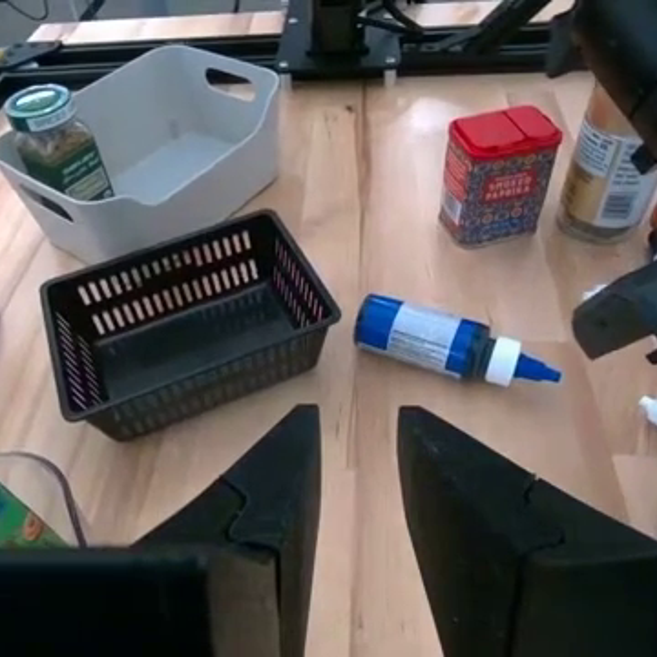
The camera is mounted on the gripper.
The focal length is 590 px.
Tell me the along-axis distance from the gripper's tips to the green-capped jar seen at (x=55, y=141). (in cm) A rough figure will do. 34 centimetres
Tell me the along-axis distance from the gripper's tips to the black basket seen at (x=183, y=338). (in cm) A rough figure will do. 27 centimetres
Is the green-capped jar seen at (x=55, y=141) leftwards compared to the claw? yes
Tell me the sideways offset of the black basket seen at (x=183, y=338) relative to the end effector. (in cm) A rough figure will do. 9 centimetres left
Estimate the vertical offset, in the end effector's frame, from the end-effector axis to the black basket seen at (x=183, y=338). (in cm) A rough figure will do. 8 centimetres down
